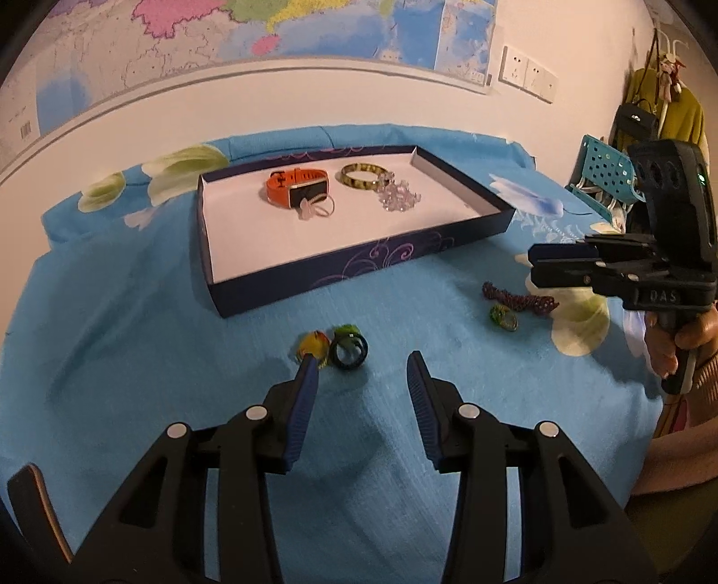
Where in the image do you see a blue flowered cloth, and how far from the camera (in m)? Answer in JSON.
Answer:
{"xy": [134, 324], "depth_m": 0.144}

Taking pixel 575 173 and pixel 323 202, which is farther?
pixel 575 173

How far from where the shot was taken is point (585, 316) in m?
0.197

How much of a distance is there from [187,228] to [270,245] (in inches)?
3.65

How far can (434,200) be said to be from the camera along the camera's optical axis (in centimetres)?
30.1

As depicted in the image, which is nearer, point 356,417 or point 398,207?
point 356,417

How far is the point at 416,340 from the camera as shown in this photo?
0.169 metres

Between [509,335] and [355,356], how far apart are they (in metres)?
0.112

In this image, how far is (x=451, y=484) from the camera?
107 millimetres

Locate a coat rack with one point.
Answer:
(663, 120)

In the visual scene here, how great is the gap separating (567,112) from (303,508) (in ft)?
3.282

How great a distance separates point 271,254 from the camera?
208 millimetres

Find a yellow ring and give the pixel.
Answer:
(313, 344)

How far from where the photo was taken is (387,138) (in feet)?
1.278

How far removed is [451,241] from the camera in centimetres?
23.3

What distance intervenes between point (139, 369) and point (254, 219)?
6.50 inches

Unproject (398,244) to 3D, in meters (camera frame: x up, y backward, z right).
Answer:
(0.033, -0.197, 0.027)

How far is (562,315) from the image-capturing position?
0.642 ft

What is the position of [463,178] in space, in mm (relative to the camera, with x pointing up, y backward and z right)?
(139, -309, 127)
